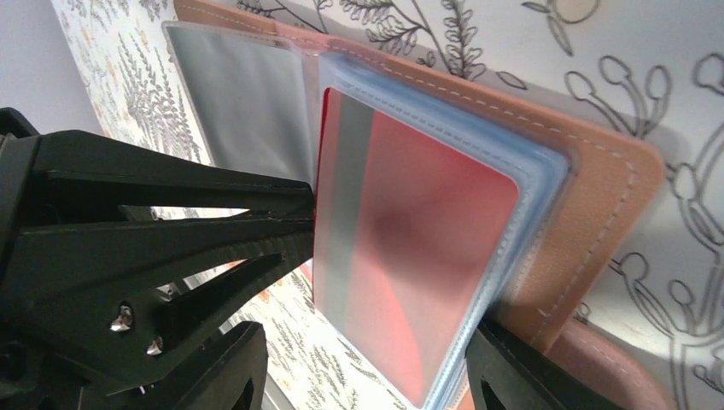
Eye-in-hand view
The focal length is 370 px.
What's the distance from my viewpoint to point (93,102)?

That's 44.2 cm.

Under 20 cm from the camera, point (412,325)?

yes

How far does the camera sit from point (601,333)?

Its depth is about 7.6 cm.

Work out how far point (25,339) is from point (93,102).

About 46.7 cm, straight-line.

Which sits in front relative to the camera, point (559,317) or point (271,260)?

It looks like point (559,317) is nearer.

Please estimate how far point (559,317) lies from point (412,325).

About 3.7 cm apart.

Can you tell how far point (549,261) is from the camera?

7.3 cm.

